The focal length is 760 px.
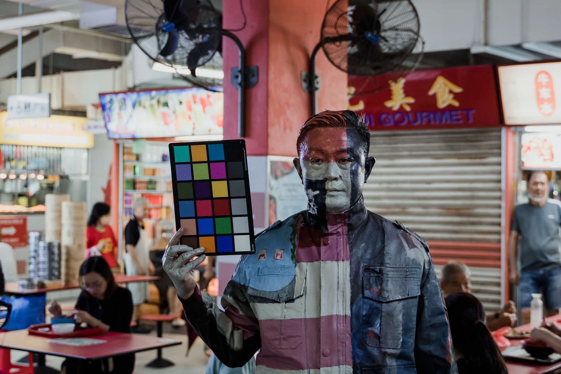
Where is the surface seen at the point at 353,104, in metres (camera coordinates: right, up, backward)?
(0.90, 1.01, -9.21)

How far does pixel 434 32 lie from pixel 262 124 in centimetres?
459

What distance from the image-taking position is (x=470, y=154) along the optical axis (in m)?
8.55

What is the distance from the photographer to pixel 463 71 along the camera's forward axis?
26.8 feet

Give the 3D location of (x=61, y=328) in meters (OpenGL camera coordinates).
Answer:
(-1.52, -0.99, -5.34)

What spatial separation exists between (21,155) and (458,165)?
35.2 feet

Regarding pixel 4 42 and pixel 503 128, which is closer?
pixel 503 128

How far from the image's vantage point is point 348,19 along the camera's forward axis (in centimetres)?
509

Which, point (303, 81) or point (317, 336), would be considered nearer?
point (317, 336)

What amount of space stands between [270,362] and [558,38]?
7166 millimetres

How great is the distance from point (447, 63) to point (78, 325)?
8.77m

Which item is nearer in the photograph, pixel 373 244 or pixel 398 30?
pixel 373 244

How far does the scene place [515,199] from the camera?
8.45m

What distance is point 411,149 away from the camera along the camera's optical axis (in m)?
9.02

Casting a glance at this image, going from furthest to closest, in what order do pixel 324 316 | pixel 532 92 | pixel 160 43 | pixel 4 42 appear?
pixel 4 42, pixel 532 92, pixel 160 43, pixel 324 316

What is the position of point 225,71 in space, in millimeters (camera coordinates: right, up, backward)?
(-379, 797, -5275)

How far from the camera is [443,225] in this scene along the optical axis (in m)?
8.79

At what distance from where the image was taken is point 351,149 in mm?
2084

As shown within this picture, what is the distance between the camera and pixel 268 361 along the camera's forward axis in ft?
6.64

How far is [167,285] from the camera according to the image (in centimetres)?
1013

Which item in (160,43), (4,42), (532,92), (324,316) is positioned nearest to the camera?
(324,316)

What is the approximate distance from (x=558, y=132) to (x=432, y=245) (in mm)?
1922

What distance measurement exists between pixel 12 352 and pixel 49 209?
109 inches
